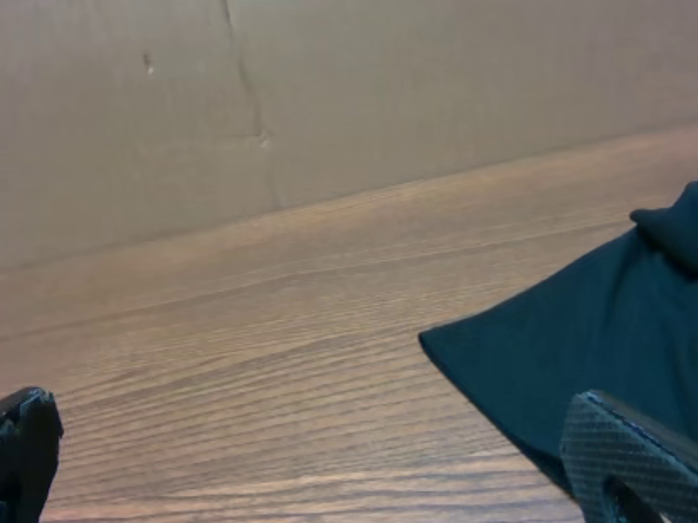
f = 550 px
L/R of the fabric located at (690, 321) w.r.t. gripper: right
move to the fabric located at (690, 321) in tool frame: right: 8.7 inches, down: 4.5 inches, forward: 7.6 inches
